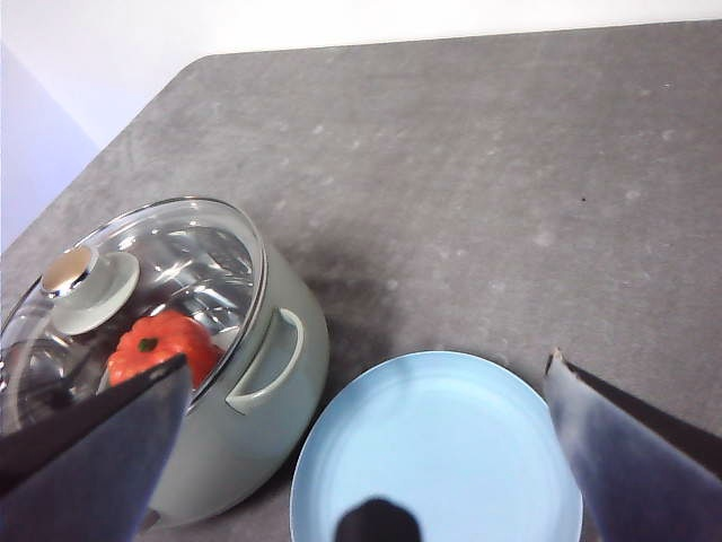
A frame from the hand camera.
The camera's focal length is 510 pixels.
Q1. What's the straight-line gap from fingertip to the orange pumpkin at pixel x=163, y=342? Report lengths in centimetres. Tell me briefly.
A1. My estimate: 31.4 cm.

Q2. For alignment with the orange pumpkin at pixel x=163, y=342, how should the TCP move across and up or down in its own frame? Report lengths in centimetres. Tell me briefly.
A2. Go 16.2 cm to the left and 12.6 cm down.

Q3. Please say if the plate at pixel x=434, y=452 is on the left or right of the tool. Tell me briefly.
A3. The answer is right.

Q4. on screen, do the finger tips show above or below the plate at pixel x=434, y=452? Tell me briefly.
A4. The finger tips appear above the plate at pixel x=434, y=452 in the photo.

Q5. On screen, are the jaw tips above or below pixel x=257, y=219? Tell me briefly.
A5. In the frame, the jaw tips are below pixel x=257, y=219.

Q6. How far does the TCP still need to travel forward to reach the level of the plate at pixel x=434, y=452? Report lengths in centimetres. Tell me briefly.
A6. Looks like 18.9 cm.

